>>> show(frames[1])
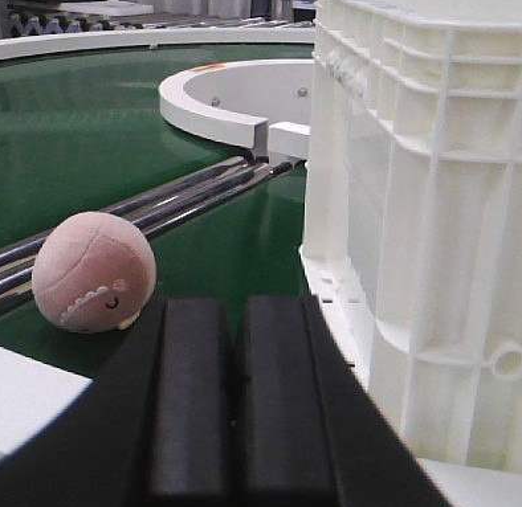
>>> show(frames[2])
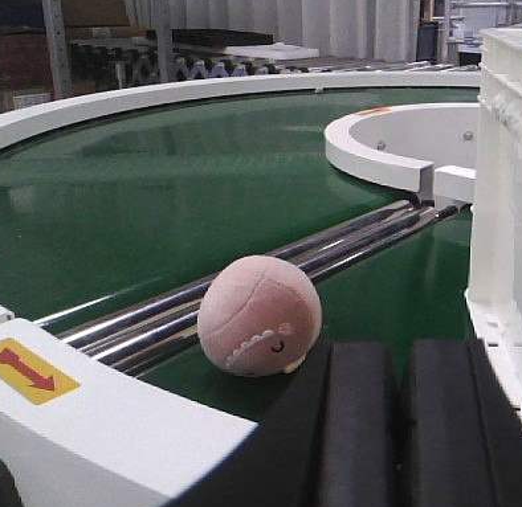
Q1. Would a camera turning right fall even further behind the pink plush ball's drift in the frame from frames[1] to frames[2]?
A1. No

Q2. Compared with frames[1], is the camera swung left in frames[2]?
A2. Yes

